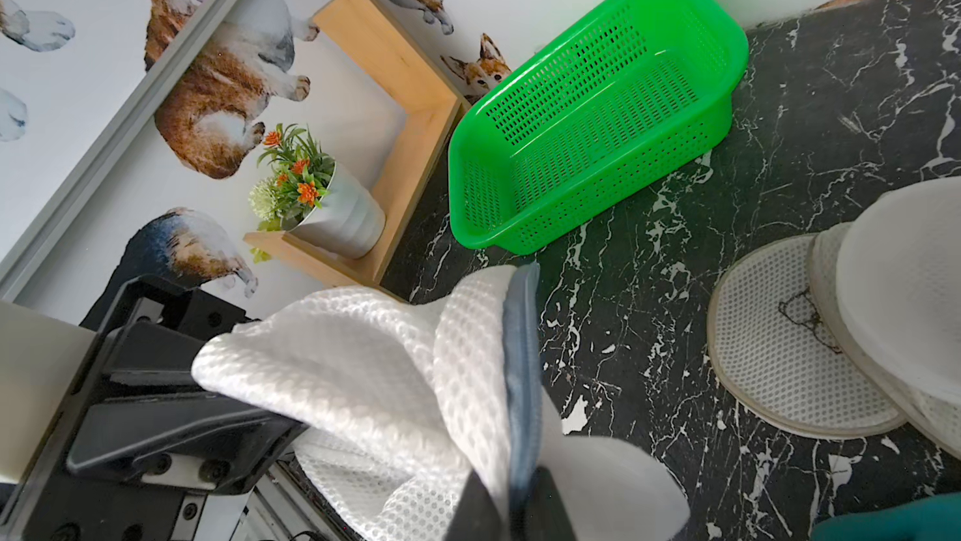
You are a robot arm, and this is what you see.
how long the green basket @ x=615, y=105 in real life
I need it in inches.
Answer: About 14.9 inches
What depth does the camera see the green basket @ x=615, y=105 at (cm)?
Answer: About 63.2 centimetres
